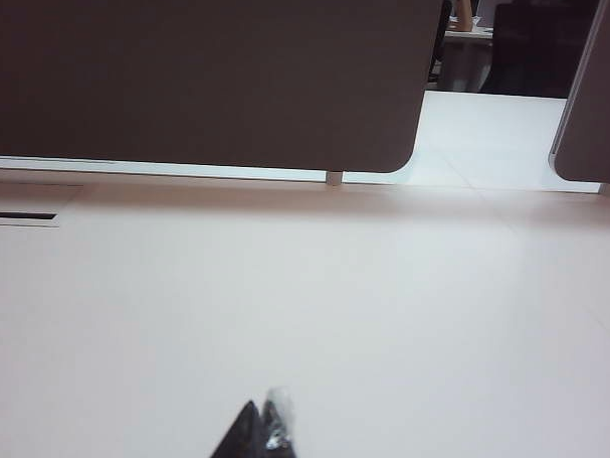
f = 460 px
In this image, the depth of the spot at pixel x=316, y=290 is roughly 41.1 cm.
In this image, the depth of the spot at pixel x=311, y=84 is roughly 54.8 cm.
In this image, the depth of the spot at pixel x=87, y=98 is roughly 54.7 cm.
